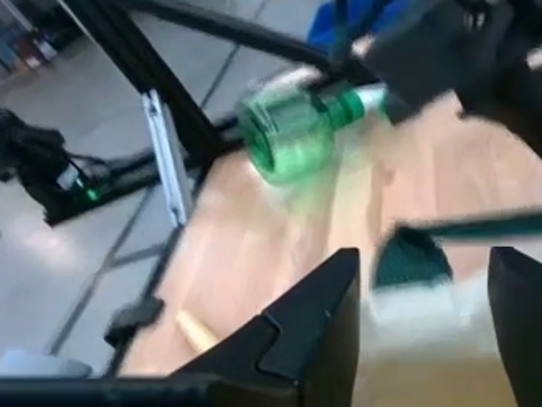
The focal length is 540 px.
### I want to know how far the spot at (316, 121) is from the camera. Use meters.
roughly 0.492 meters

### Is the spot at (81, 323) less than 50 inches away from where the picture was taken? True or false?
false

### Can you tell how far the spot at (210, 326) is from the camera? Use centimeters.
roughly 43.7 centimeters

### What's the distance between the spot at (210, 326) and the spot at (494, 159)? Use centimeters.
roughly 25.5 centimeters

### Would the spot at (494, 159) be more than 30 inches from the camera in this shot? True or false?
false

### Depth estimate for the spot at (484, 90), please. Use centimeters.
roughly 23.9 centimeters

